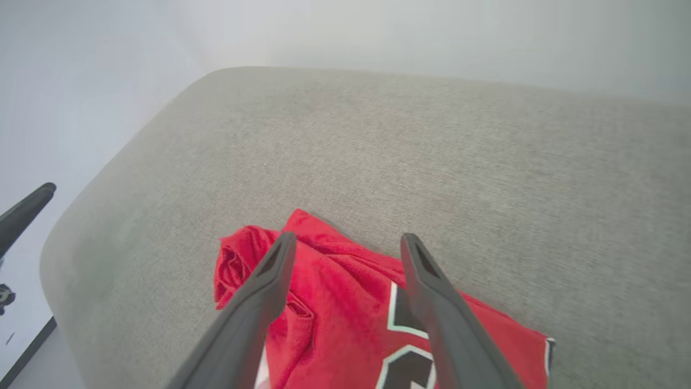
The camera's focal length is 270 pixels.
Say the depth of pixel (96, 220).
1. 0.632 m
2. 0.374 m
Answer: 2. 0.374 m
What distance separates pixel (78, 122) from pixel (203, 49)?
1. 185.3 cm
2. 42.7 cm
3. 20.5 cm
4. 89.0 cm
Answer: 2. 42.7 cm
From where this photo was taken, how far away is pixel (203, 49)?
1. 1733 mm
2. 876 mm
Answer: 2. 876 mm
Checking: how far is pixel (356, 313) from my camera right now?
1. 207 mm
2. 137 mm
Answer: 2. 137 mm
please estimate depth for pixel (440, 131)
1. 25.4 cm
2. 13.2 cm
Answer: 1. 25.4 cm
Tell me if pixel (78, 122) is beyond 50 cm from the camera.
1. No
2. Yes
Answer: 2. Yes
